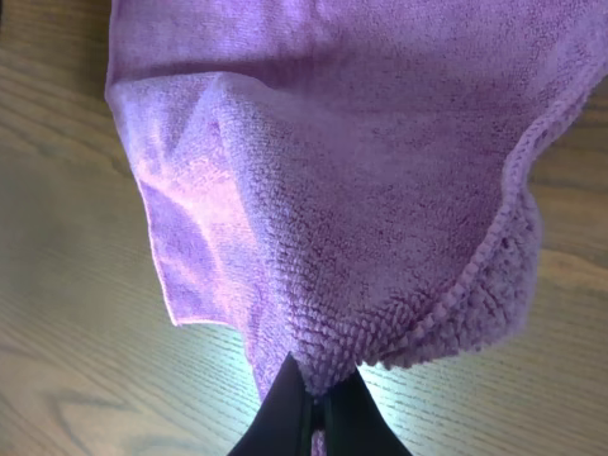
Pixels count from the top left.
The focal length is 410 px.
Point [46, 123] is at a depth of 325 millimeters.
The camera's distance to point [336, 357] comes out to 80 millimeters.
From the look of it, point [98, 207] is 313 millimeters from the camera.
